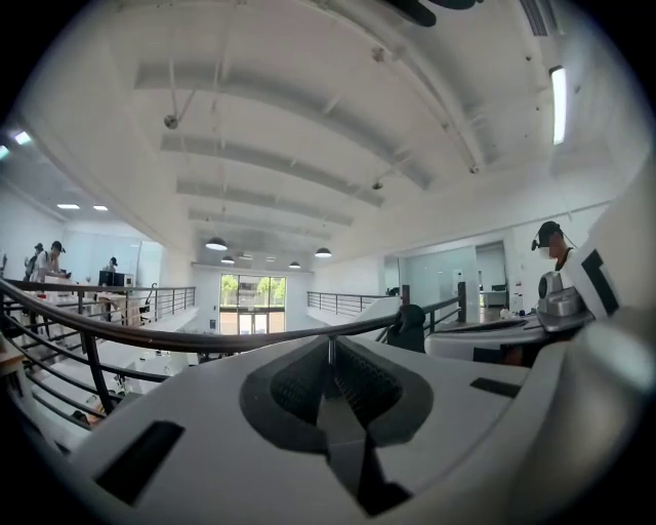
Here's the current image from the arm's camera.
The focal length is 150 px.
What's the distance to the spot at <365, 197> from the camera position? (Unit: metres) 4.11
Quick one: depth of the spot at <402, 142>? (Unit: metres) 2.22
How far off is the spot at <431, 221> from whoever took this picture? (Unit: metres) 3.27
